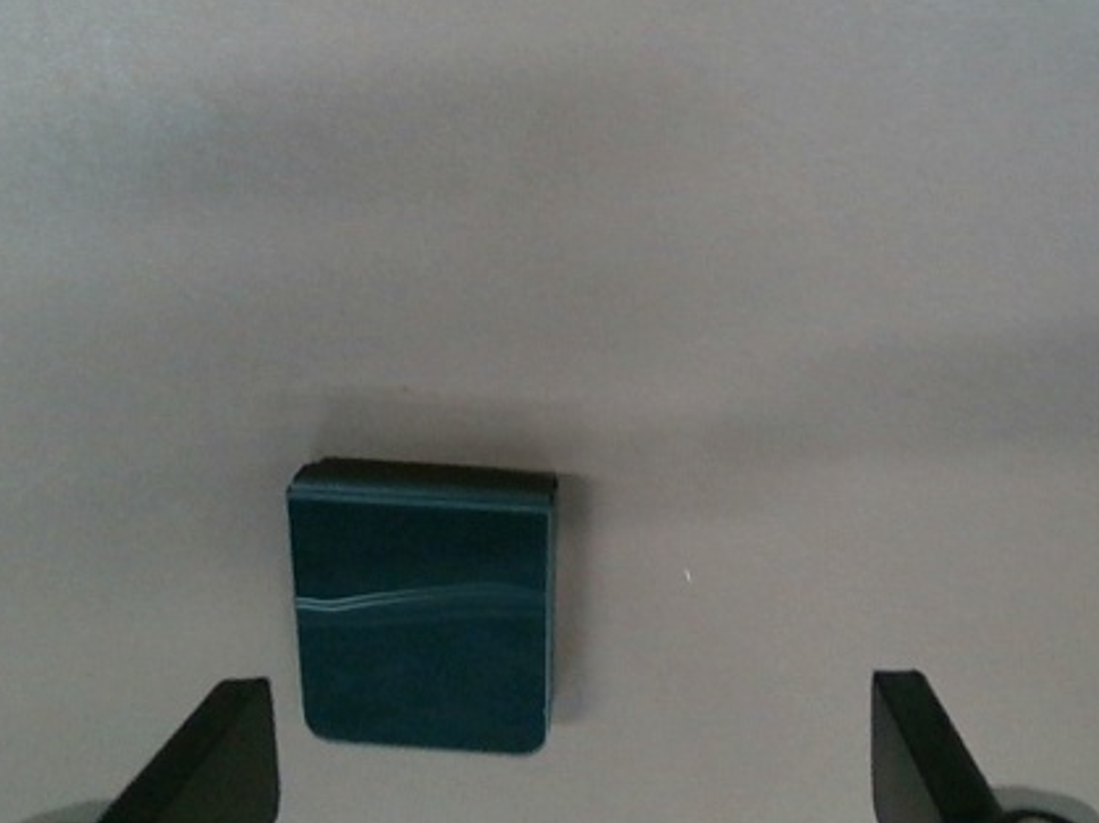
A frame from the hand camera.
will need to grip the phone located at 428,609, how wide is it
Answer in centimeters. 7.0 centimeters
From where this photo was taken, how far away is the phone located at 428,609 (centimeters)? 27.6 centimeters
